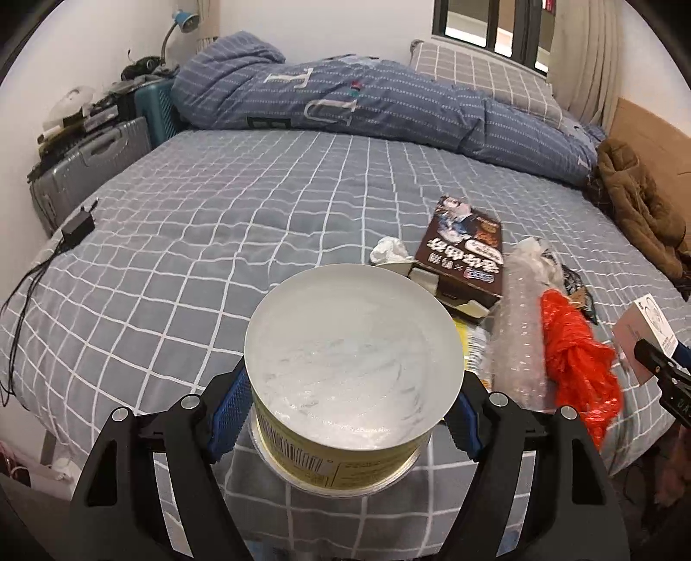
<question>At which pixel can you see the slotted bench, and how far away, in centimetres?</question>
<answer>No slotted bench in view, so I can't say.</answer>
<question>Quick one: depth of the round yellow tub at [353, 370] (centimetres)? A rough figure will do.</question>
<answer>7 cm</answer>
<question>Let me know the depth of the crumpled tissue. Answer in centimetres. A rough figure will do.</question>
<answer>27 cm</answer>
